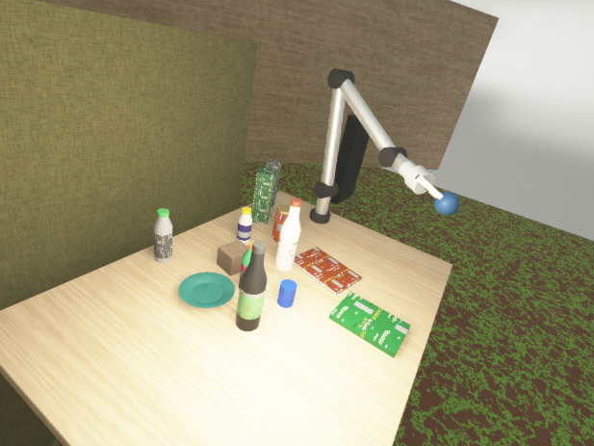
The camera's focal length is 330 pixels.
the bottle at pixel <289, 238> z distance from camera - 38 inches.
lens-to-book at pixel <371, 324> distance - 34 inches.
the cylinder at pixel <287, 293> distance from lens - 34 inches.
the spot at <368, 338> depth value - 32 inches.
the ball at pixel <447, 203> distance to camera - 35 inches.
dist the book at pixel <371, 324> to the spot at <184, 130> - 38 inches.
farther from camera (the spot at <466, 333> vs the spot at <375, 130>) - The spot at <466, 333>.
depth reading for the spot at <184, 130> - 49 inches.
